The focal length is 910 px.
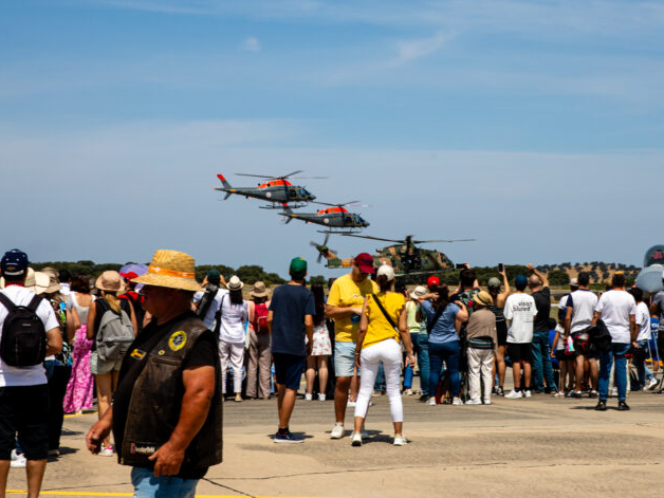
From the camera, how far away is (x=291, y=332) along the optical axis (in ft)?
33.2

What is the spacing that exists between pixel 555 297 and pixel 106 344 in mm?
45417

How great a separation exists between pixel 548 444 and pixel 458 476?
2.19 metres

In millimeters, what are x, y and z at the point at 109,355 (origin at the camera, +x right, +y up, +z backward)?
(-2292, -1101, -9310)

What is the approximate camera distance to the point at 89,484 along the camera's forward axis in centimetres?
779

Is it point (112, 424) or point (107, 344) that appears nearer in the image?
point (112, 424)

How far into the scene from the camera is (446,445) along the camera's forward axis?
996cm

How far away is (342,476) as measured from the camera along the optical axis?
8283 millimetres

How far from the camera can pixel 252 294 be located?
15.4 meters

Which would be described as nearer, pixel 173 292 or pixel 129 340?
pixel 173 292

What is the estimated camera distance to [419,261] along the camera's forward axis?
4638 centimetres

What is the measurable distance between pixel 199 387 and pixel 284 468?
4.59 metres

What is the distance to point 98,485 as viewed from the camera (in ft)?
25.4

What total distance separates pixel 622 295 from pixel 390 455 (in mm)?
5852

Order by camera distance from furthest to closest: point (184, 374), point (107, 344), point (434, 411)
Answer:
1. point (434, 411)
2. point (107, 344)
3. point (184, 374)

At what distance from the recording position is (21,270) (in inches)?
264

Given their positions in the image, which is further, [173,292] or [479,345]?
[479,345]

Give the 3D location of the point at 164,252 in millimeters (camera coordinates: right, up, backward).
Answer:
(-854, -17, -4609)

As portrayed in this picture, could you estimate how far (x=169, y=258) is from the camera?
4.57 meters

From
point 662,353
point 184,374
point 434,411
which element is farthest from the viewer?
point 662,353

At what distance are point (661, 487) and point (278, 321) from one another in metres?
4.25

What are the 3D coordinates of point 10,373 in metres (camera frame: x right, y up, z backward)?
(-2.29, -0.89, -6.40)

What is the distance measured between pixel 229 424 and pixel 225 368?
327cm
